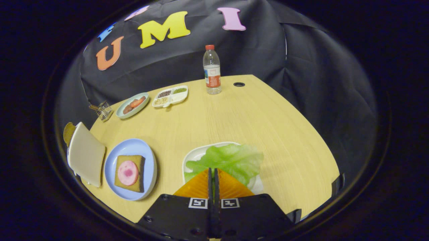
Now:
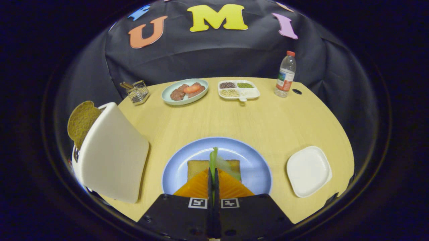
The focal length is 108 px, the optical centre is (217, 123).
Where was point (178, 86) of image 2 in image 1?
[130, 101]
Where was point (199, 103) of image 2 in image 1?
[139, 114]
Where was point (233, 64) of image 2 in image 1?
[180, 71]
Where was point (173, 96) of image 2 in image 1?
[124, 111]
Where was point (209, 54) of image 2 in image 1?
[157, 66]
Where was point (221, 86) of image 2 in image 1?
[159, 96]
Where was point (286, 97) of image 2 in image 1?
[218, 93]
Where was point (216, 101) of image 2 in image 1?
[150, 110]
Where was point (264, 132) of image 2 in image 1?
[173, 133]
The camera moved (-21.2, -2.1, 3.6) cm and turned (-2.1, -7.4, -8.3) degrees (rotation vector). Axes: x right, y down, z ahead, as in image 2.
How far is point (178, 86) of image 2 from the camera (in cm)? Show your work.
Match in image 1: (130, 101)
Lens distortion: too large to triangulate
Estimated depth ≈ 47.1 cm
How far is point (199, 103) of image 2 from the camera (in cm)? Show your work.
Match in image 1: (139, 114)
Lens distortion: too large to triangulate
Estimated depth ≈ 38.1 cm
